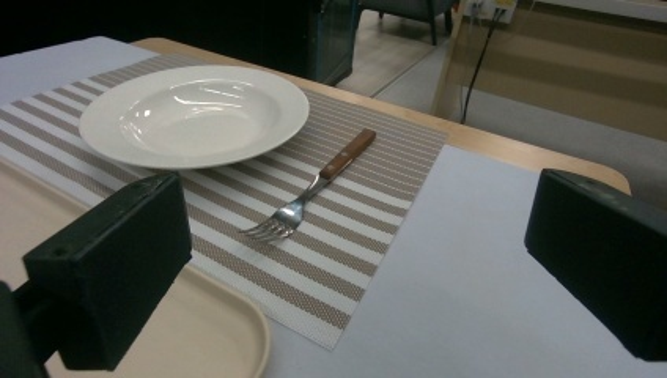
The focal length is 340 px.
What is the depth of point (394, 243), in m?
0.267
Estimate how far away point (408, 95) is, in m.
2.214
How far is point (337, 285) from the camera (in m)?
0.233
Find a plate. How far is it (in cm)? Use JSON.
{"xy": [192, 114], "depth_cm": 38.5}
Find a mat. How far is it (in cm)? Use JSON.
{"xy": [362, 237], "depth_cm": 26.9}
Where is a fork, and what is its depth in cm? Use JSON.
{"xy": [310, 189], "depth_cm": 30.3}
